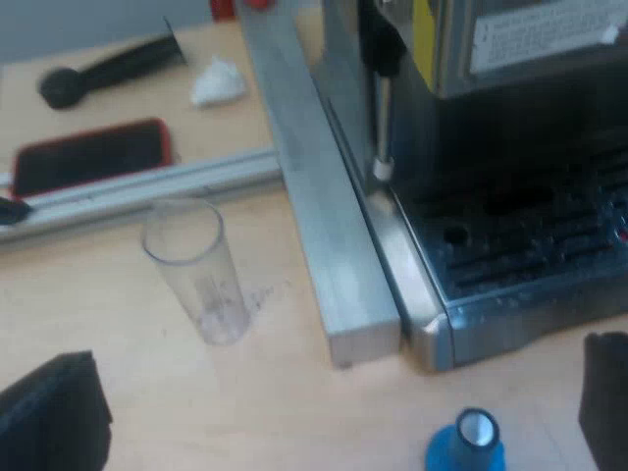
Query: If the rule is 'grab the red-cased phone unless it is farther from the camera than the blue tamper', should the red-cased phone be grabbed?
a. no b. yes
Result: a
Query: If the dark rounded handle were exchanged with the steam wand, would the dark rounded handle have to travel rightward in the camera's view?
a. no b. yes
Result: b
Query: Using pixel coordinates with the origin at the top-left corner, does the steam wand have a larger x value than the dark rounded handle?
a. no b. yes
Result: b
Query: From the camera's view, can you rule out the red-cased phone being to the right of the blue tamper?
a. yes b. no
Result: a
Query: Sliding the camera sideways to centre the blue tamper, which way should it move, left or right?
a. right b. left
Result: a
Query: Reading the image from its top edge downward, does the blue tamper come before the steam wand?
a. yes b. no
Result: b
